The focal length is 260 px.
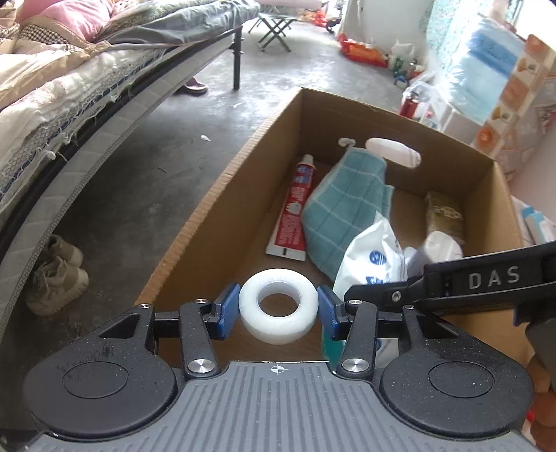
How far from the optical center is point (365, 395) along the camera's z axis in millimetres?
51

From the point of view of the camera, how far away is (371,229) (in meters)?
0.178

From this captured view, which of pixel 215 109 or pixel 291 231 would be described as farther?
pixel 215 109

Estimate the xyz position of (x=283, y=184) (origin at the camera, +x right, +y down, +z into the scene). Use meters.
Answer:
(0.005, -0.056, 0.318)

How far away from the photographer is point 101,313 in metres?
0.563

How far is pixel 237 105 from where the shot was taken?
113.1cm

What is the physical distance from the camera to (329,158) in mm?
343

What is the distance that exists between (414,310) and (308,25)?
3284 millimetres

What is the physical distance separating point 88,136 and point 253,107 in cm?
85.1

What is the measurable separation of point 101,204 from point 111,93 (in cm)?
50.2

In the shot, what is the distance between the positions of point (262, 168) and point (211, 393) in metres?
0.212

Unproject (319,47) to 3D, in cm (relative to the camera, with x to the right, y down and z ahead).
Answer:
(33.3, -153.8, 179.1)

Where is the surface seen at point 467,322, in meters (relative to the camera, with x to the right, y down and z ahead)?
(0.202, 0.099, 0.213)

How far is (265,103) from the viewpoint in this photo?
116.0cm

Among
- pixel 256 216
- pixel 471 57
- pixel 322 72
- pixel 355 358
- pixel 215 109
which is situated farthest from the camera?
pixel 322 72

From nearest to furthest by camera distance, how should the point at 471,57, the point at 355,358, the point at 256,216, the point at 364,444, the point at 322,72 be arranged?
the point at 364,444
the point at 355,358
the point at 256,216
the point at 471,57
the point at 322,72

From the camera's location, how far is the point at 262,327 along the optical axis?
0.402 feet

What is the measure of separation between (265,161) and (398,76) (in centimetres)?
190.6

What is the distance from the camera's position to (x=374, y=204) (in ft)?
0.835

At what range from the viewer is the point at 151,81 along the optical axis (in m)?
0.573

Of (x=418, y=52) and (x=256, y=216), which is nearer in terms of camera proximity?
(x=256, y=216)

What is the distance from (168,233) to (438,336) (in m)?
0.754

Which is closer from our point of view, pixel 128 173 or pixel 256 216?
pixel 256 216
